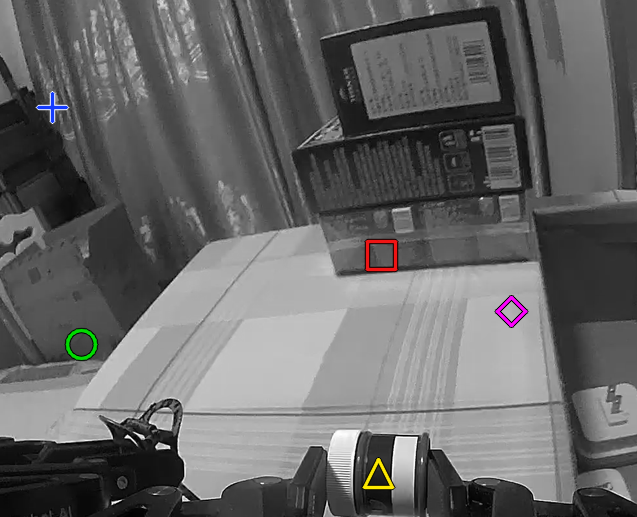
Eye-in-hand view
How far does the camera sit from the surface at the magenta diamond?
Somewhere near 49 cm.
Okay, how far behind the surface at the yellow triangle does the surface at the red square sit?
51 cm.
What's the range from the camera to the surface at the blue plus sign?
The surface at the blue plus sign sits about 186 cm away.
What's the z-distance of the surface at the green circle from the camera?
It's about 133 cm away.
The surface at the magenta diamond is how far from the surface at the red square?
My estimate is 20 cm.
